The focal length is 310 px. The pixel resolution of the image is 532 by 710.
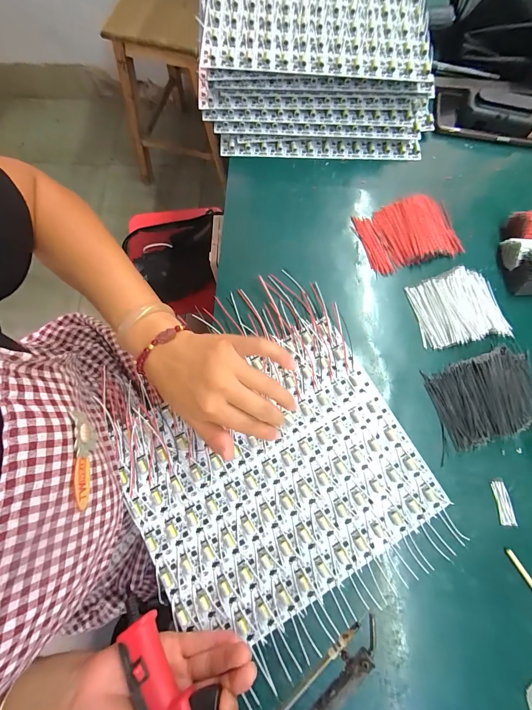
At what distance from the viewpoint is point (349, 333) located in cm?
37.6

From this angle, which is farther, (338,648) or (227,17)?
(227,17)

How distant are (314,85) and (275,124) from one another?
6.5 centimetres

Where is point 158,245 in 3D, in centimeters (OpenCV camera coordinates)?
(-23.9, -24.1, 68.5)

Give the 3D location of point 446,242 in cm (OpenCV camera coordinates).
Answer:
(23.2, -14.5, 40.0)

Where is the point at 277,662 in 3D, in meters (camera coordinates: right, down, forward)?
(0.011, 0.284, 0.286)

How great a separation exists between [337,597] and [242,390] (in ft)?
0.750

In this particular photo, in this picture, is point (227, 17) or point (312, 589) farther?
point (227, 17)

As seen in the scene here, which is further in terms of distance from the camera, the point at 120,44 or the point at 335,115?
the point at 120,44

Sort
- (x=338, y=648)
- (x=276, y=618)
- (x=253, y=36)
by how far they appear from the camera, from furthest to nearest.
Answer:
(x=253, y=36), (x=276, y=618), (x=338, y=648)

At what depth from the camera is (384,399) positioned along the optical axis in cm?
35.6

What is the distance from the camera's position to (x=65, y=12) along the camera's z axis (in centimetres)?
110.4

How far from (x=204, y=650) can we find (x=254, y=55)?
64.5cm

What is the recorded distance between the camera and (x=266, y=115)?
1.387 feet

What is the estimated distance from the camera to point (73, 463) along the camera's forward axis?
0.232m

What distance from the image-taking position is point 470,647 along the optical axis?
29.6 centimetres

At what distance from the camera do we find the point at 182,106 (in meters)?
1.318

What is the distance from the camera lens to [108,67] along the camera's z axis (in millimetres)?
1265

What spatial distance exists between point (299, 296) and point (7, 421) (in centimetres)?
30.2

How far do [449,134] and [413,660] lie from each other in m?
0.647

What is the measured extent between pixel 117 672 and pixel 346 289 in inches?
17.07

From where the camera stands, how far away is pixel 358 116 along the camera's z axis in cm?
42.7

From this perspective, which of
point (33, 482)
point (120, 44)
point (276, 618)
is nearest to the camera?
point (33, 482)
